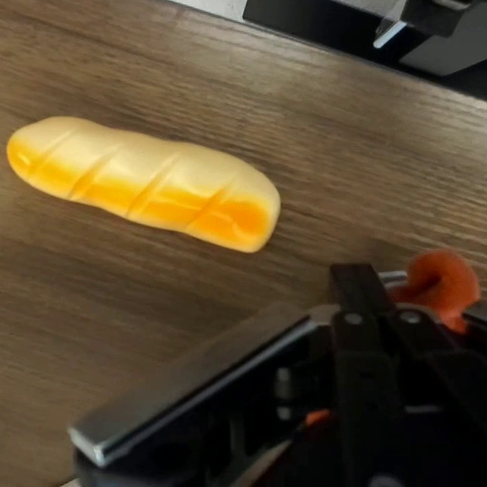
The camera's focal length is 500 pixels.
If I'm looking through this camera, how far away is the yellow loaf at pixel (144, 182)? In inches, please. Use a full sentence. The range from the camera to the yellow loaf at pixel (144, 182) is 6.9 in.
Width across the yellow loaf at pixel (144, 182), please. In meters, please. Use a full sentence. The yellow loaf at pixel (144, 182) is approximately 0.032 m in width.
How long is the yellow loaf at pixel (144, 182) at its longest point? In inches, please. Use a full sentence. The maximum extent of the yellow loaf at pixel (144, 182) is roughly 4.0 in.
